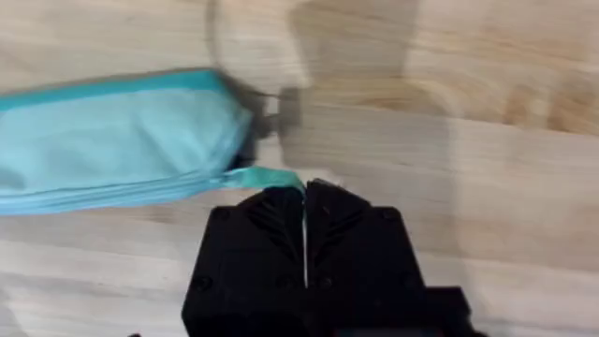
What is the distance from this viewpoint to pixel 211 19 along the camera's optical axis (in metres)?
0.237

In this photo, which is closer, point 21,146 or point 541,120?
point 21,146

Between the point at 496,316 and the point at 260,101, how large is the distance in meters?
0.336

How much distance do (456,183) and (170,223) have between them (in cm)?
25.9

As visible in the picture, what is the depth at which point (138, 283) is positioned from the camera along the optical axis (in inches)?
14.24

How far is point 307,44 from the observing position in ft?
0.795

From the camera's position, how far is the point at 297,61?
0.813 feet

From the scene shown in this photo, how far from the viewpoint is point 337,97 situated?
0.259 meters

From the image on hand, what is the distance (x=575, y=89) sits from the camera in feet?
0.816

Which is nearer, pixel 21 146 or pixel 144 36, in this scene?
pixel 21 146

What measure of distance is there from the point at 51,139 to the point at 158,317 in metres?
0.261

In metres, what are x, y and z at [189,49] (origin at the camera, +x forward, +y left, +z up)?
(0.247, 0.082, 0.083)

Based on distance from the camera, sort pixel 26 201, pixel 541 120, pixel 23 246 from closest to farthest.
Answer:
pixel 26 201
pixel 541 120
pixel 23 246

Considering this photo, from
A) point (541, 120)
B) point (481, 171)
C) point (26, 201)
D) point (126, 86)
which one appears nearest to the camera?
point (26, 201)

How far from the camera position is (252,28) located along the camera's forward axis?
0.784ft

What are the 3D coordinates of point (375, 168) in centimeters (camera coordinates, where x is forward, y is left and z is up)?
(28.7, -6.0, -0.5)

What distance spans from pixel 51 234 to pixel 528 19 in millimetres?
443

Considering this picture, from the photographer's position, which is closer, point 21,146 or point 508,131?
point 21,146

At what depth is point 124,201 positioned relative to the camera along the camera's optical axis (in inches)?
8.30

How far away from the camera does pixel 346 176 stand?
29.1 centimetres

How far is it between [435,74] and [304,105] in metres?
0.098

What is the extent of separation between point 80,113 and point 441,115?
25.1 centimetres

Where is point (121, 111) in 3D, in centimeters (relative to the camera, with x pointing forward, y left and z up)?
(21.4, 11.4, 3.2)
